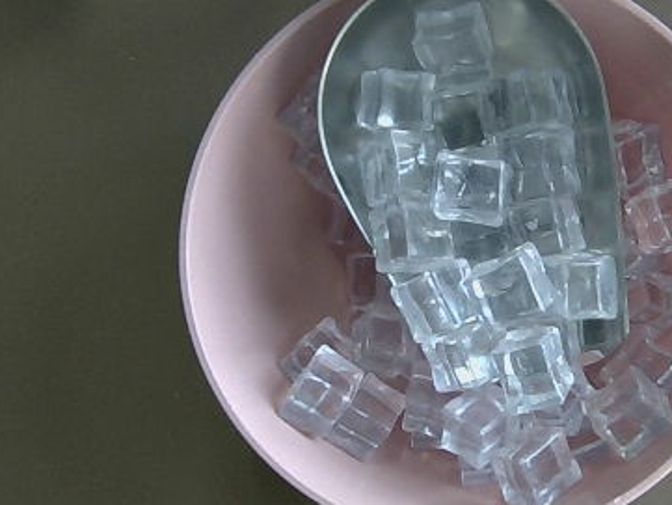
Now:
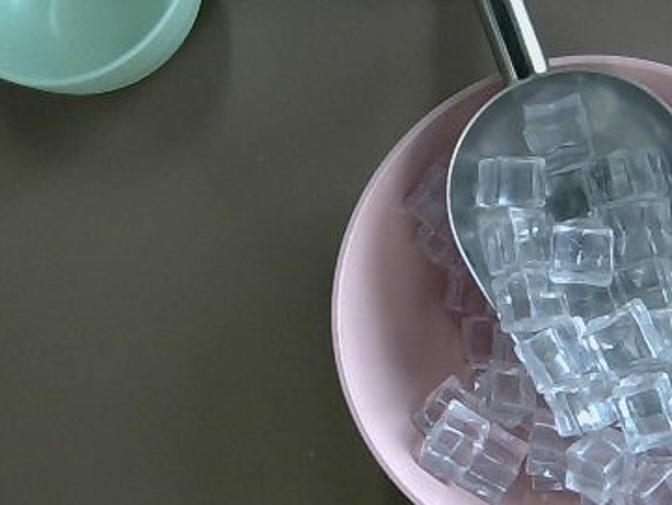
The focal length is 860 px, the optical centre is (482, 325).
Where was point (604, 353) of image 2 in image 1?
[489, 301]
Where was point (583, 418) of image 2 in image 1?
[461, 373]
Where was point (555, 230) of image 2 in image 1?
[442, 158]
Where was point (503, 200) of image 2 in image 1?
[384, 120]
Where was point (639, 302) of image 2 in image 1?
[530, 247]
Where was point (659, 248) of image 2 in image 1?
[559, 187]
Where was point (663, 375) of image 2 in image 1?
[553, 330]
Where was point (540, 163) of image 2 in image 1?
[430, 80]
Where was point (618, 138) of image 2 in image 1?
[524, 58]
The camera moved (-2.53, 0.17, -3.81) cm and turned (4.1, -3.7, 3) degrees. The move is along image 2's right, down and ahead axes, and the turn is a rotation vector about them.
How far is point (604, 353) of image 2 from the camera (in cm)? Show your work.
Same point in image 1: (489, 301)
Lens distortion: small
With the camera's turn undone = (489, 301) rotated by (-4.1, 3.7, -3) degrees = (545, 361)
Disparity in x = 545 - 604 = -59 px
Pixels from centre = 545 - 482 = 63 px
Depth = (focal length · move right - pixels from centre · move ahead) / disparity = (860 · (-2.53) - 63 · (-3.81)) / (-59) = (-2175.8 - (-240.03)) / (-59) = -1935.77 / (-59) = 32.8 cm
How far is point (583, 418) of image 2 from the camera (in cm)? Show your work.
Same point in image 1: (461, 373)
Lens distortion: small
With the camera's turn undone = (461, 373) rotated by (-4.1, 3.7, -3) degrees = (521, 435)
Disparity in x = 521 - 583 = -62 px
Pixels from centre = 521 - 482 = 39 px
Depth = (focal length · move right - pixels from centre · move ahead) / disparity = (860 · (-2.53) - 39 · (-3.81)) / (-62) = (-2175.8 - (-148.59)) / (-62) = -2027.21 / (-62) = 32.7 cm
